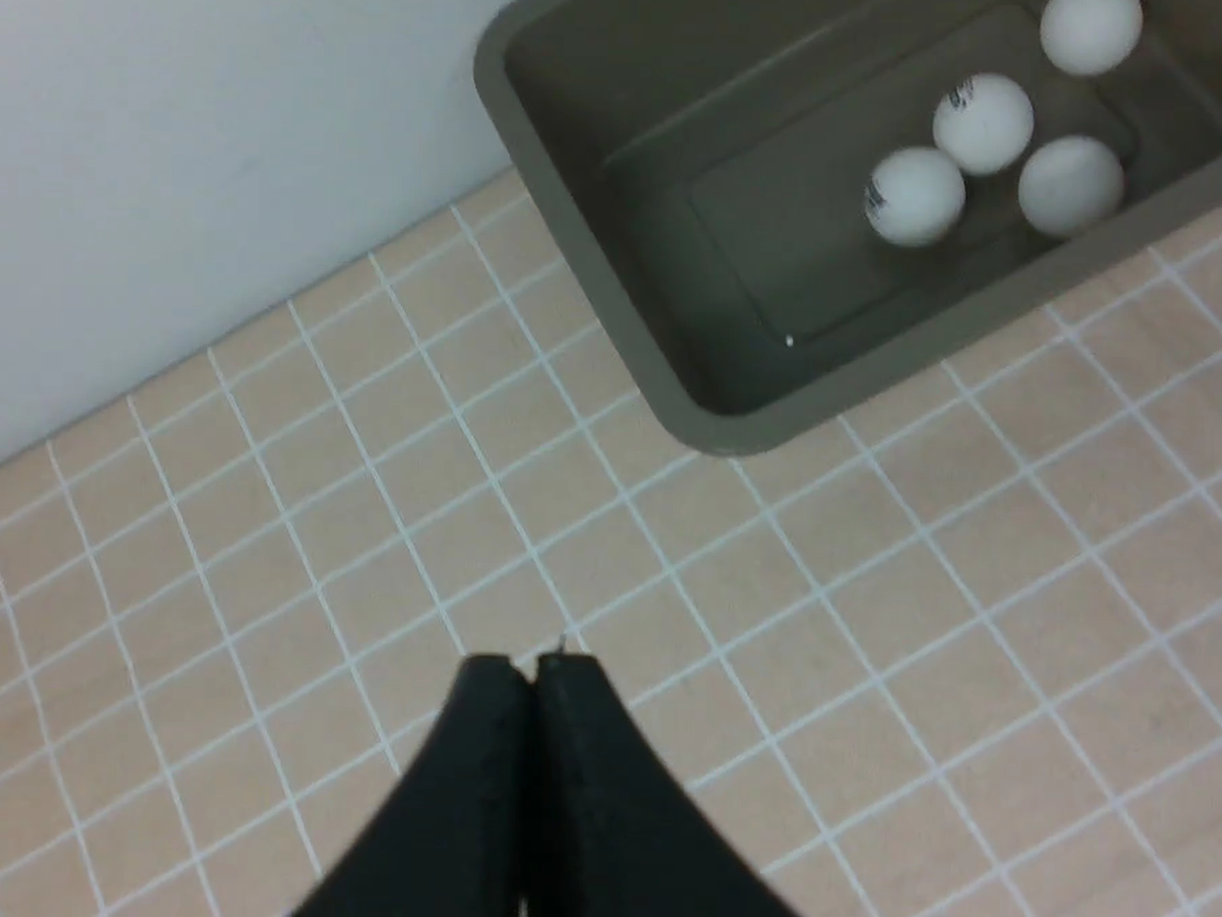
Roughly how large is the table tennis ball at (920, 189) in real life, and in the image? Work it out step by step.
Physical span: about 4.0 cm
Edge pixels: (878, 232), (949, 161)
Span in the image = sqrt((949 - 878)^2 + (232 - 161)^2) = 100 px
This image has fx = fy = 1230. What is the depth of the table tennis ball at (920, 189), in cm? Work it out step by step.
Depth = focal length * physical span / span in the image = 1230 * 4.0 / 100 = 49.2 cm
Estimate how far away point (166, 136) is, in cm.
51.3
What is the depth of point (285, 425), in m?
0.603
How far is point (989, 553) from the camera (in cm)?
49.1
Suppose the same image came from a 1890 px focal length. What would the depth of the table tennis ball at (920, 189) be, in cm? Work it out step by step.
Depth = focal length * physical span / span in the image = 1890 * 4.0 / 100 = 75.6 cm
